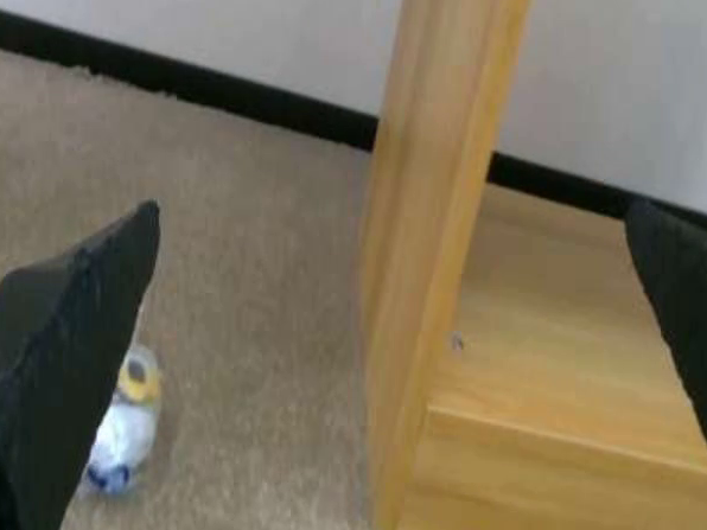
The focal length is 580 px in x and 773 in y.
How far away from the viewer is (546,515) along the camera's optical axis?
0.47 meters

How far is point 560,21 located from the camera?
0.94 meters

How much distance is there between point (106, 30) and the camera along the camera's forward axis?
0.99 metres

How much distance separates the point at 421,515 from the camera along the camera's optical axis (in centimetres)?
47.1

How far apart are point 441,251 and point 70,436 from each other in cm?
31.3

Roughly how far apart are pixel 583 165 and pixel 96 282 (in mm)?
1040

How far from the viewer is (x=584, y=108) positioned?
988 mm

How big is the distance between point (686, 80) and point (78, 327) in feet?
3.63

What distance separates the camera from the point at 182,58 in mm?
1005

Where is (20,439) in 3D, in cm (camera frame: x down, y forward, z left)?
(1.7, 7.6, 4.4)

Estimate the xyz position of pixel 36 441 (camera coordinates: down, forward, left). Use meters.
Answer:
(0.018, 0.080, 0.044)

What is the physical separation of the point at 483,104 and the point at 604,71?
73.1 cm

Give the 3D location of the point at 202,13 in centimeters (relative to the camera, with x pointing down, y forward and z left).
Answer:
(-32.7, 98.1, 26.3)

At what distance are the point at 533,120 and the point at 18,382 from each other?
1004 millimetres

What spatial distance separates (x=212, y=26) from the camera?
989 millimetres

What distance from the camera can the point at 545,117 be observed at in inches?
39.08

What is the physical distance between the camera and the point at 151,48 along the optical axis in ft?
3.27
